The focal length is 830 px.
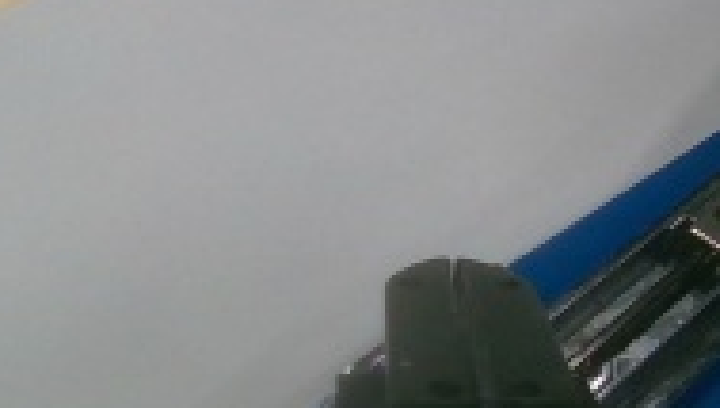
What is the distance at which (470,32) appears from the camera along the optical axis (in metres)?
0.23

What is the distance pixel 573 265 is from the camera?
14.6cm

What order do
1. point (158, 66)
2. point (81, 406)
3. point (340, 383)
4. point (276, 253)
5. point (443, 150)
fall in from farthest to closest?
point (158, 66), point (443, 150), point (276, 253), point (81, 406), point (340, 383)

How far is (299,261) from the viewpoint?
0.17 m

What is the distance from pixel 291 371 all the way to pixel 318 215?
4.1cm

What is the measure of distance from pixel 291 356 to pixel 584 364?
68 millimetres

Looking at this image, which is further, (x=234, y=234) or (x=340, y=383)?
(x=234, y=234)

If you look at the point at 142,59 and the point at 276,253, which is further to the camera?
the point at 142,59

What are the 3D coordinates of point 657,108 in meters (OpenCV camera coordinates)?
(0.072, -0.023, 0.201)

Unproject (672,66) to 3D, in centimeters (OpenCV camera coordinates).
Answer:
(8.0, -3.5, 21.3)

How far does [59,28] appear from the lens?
0.23m

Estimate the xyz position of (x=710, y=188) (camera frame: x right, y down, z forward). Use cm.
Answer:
(5.7, -0.2, 13.5)

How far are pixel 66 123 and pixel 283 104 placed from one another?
5.3cm

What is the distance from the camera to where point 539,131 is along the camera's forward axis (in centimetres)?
19.6

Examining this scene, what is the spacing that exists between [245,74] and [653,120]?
0.332ft

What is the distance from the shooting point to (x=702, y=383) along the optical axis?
0.12 metres

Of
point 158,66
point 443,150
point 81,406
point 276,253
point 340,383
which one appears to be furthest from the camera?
point 158,66

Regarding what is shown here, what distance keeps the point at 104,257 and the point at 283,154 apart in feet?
0.15

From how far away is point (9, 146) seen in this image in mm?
197

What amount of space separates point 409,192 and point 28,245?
8.2cm

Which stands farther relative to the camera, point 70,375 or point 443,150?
point 443,150

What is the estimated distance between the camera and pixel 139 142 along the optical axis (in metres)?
0.20

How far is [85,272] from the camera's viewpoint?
0.17 m
